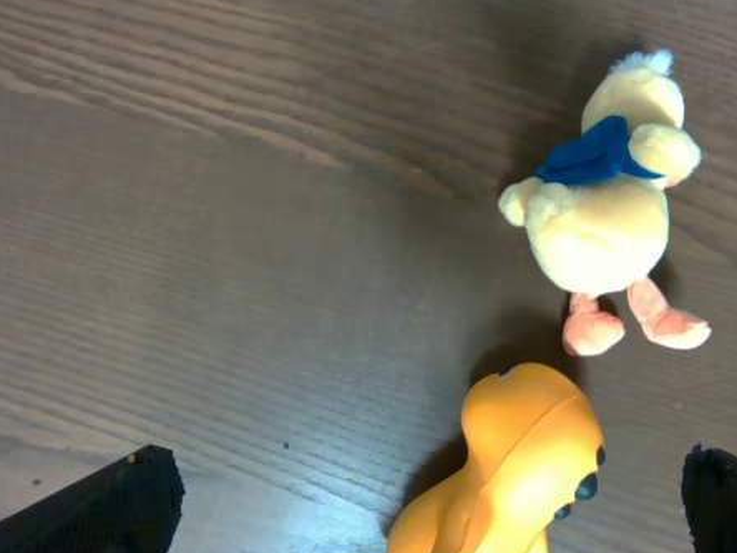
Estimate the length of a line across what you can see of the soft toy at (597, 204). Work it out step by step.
Real span ≈ 8.0 cm
Opposite edges: (502, 211), (666, 199)
Span in the image = √((666 - 502)² + (211 - 199)²) = 164 px
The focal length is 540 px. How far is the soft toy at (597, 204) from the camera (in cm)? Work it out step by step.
Depth = focal length × real span / span in the image = 540 × 8.0 / 164 = 26.3 cm
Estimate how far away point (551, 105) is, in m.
0.308
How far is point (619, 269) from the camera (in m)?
0.248
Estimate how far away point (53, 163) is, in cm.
30.4
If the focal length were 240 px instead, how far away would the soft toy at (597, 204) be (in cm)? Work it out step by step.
Depth = focal length × real span / span in the image = 240 × 8.0 / 164 = 11.7 cm
